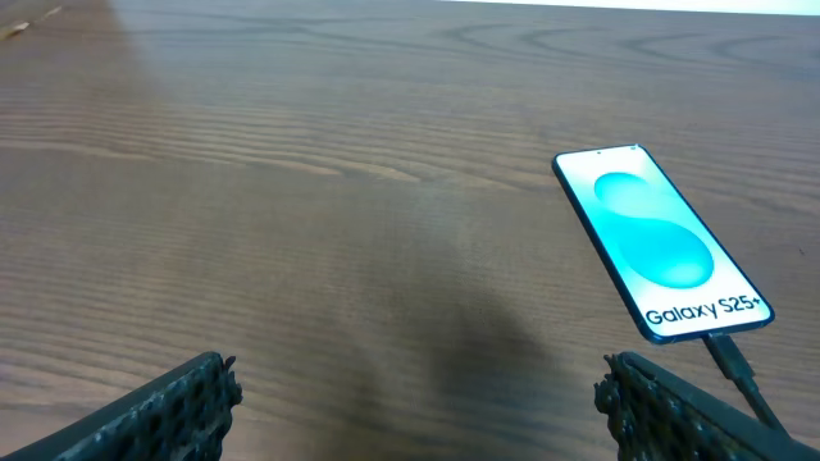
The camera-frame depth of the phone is 24 centimetres.
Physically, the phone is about 16 centimetres in length.
